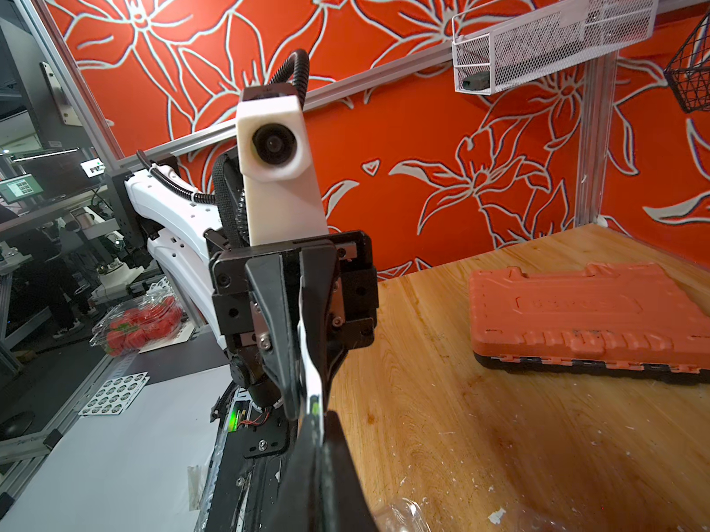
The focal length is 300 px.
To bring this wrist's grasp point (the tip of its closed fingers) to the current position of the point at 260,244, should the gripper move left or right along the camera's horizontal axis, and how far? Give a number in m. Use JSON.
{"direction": "left", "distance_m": 0.054}

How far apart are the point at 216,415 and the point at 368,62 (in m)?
0.703

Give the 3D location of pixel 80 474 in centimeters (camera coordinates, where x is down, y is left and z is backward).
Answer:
(33.9, 47.8, -47.2)

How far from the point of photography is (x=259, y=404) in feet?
1.617

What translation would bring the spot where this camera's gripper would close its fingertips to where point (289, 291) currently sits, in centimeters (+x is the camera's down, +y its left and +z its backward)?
(-3.6, 2.7, -7.1)

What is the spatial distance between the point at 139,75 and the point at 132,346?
627 mm

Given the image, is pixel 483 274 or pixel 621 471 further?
pixel 483 274

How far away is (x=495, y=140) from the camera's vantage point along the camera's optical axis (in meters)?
0.720

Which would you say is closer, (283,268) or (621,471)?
(283,268)

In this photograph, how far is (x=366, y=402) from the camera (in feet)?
1.588

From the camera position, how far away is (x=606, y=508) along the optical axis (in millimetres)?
332

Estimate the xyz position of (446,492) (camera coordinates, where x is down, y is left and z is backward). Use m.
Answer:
(0.245, -0.102, -0.365)

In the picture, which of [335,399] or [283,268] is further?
[335,399]

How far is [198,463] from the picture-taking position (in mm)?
448

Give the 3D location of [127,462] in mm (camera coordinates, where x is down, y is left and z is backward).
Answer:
(314, 391, -474)

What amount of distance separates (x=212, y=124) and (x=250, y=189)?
1.819 feet

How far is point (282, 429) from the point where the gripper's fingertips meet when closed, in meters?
0.432

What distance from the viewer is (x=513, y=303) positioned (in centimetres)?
51.8

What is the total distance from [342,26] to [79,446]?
0.918 m

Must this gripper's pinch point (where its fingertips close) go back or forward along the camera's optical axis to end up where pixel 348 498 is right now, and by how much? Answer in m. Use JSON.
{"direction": "back", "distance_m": 0.032}

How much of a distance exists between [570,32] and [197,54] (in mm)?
662

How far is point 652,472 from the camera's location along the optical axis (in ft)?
1.155

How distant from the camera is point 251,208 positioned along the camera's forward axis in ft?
0.613

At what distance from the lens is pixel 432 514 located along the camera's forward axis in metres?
0.350

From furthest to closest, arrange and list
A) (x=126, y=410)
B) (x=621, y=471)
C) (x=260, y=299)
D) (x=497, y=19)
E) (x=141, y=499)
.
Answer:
1. (x=497, y=19)
2. (x=126, y=410)
3. (x=141, y=499)
4. (x=621, y=471)
5. (x=260, y=299)

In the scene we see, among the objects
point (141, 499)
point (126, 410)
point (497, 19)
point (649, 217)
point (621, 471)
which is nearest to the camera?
point (621, 471)

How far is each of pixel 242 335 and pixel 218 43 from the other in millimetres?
618
